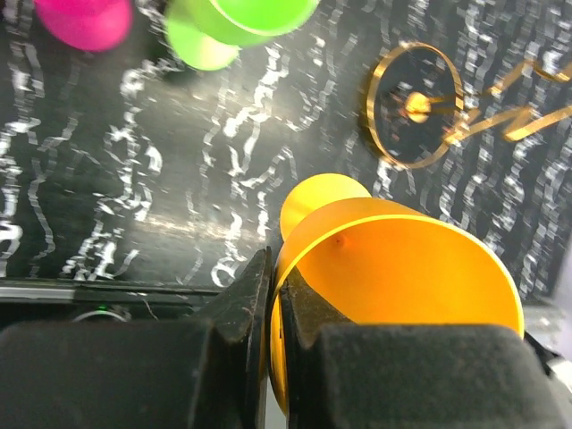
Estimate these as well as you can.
the point at (61,23) distance from viewpoint (mm) ... 299
the point at (279,202) distance from viewpoint (mm) ... 427
the point at (452,307) distance from viewpoint (mm) ... 141
the point at (423,315) distance from viewpoint (mm) ... 152
the point at (395,200) distance from viewpoint (mm) ... 501
